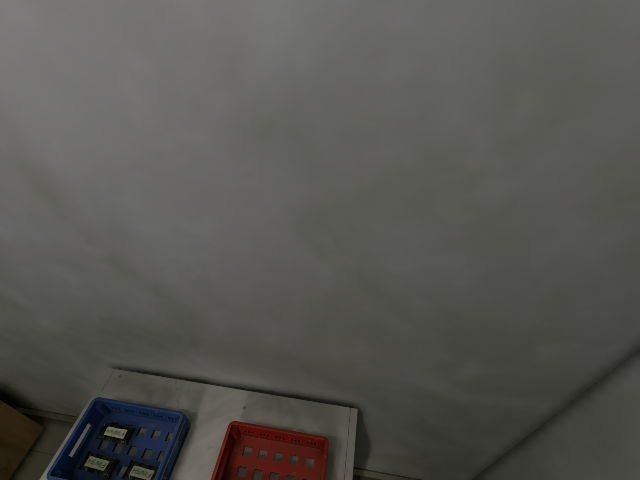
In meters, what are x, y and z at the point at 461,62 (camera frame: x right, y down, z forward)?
(0.170, -0.213, 0.413)

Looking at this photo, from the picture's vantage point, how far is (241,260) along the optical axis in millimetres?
731

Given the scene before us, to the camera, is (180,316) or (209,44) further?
(180,316)

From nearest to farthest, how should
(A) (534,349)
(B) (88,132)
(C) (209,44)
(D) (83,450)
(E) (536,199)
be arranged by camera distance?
(C) (209,44) < (E) (536,199) < (B) (88,132) < (A) (534,349) < (D) (83,450)

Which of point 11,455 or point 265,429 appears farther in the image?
point 11,455

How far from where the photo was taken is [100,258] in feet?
2.644

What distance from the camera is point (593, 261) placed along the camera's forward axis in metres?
0.587

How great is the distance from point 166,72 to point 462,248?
545 millimetres

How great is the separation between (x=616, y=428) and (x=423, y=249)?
63.1 cm

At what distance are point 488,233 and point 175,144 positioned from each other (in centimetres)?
53.7

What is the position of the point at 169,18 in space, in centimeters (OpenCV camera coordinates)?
(-18.8, -27.6, 43.0)

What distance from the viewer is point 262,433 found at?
40.83 inches

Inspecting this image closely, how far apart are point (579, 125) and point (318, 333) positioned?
26.62 inches

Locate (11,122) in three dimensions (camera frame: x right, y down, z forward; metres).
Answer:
(-0.517, -0.197, 0.577)

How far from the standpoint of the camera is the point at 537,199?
0.523 metres

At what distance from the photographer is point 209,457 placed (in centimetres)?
104.4

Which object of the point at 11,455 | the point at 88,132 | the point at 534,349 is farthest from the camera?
the point at 11,455

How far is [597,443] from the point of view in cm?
81.4

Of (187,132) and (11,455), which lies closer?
(187,132)

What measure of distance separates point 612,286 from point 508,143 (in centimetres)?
37.4

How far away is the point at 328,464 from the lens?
1.033m

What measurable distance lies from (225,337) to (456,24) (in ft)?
2.916

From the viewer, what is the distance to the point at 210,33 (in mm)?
434
